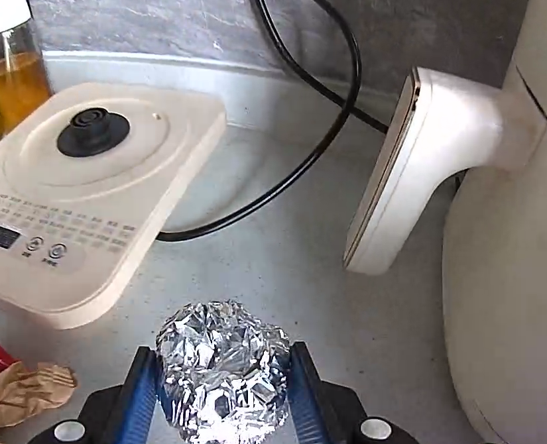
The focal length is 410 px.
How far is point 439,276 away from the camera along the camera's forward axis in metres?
0.241

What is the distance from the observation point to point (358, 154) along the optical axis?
0.316 metres

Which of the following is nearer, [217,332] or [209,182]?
[217,332]

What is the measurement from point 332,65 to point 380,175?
16.0cm

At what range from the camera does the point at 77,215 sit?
218 millimetres

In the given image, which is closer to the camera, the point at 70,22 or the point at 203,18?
the point at 203,18

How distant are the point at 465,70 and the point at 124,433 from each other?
0.998ft

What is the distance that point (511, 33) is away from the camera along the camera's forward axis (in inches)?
9.16

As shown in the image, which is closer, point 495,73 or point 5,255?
point 5,255

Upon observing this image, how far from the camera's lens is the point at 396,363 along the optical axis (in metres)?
0.199

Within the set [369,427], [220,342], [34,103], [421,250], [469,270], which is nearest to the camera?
[369,427]

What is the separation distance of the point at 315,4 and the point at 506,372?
0.258 meters

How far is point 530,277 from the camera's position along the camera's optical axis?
0.430 feet

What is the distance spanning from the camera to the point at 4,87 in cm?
29.0

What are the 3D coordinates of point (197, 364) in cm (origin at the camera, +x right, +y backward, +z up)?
(-1.9, -10.2, -3.8)

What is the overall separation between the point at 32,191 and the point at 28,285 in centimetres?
8.0

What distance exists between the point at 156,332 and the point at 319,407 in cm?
14.0

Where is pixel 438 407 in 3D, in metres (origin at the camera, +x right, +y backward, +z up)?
(0.088, -0.181, -0.092)

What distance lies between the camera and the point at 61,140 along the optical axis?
0.268 m

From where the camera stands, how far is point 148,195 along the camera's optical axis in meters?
0.233

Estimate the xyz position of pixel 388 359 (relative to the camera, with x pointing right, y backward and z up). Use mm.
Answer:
(62, -200, -71)

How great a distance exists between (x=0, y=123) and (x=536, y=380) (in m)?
0.431

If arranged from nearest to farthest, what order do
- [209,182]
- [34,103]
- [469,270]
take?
1. [469,270]
2. [209,182]
3. [34,103]
